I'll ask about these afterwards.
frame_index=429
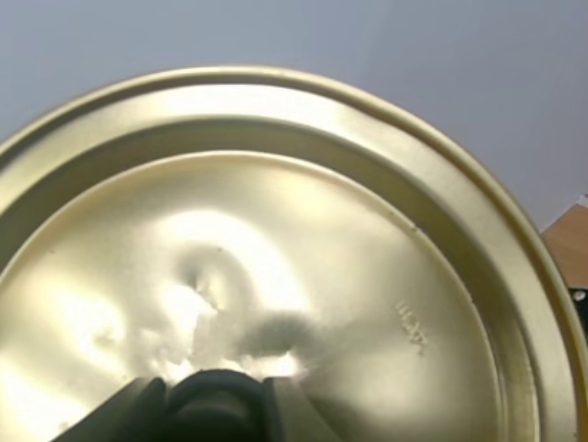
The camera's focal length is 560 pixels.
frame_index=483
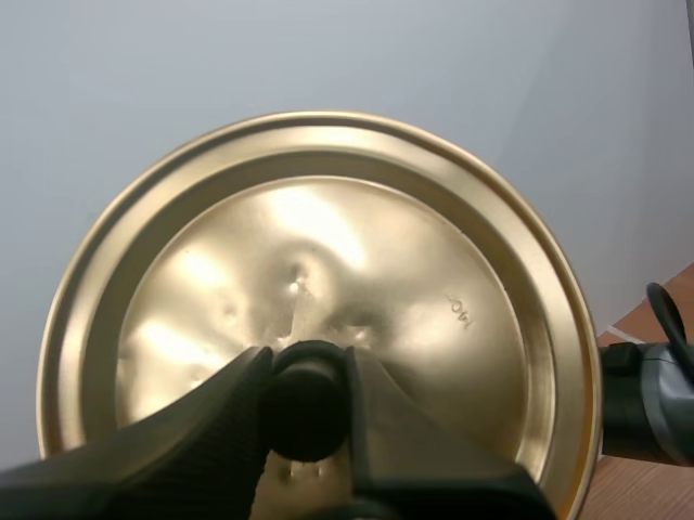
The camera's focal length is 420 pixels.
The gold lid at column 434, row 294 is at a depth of 14cm.
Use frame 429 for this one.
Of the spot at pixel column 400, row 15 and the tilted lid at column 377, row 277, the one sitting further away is the spot at pixel column 400, row 15.
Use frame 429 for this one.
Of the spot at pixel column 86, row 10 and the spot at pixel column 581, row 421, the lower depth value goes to the spot at pixel column 581, row 421.
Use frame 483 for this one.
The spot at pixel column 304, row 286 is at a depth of 14cm.
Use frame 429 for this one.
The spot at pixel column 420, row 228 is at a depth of 14cm.
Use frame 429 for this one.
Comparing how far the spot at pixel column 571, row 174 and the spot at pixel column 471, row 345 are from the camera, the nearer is the spot at pixel column 471, row 345.
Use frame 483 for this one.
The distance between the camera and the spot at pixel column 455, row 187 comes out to 14cm.
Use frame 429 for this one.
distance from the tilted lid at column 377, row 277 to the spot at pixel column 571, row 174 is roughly 56cm
